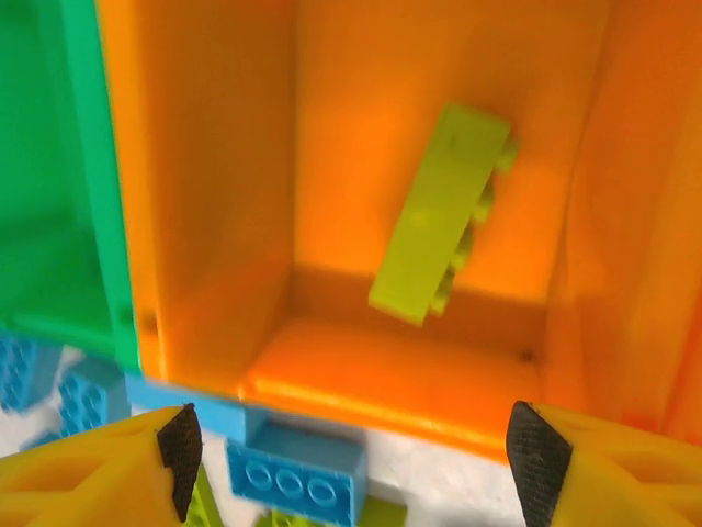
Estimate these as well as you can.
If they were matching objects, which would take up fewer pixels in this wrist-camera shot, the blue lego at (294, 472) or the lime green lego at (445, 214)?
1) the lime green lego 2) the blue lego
2)
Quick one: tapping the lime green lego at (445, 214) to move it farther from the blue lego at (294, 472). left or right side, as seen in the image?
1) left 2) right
1)
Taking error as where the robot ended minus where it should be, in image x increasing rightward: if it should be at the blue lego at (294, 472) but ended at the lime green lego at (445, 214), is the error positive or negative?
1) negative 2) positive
2)
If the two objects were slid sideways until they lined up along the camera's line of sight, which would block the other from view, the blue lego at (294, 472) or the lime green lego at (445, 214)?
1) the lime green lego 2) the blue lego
1)
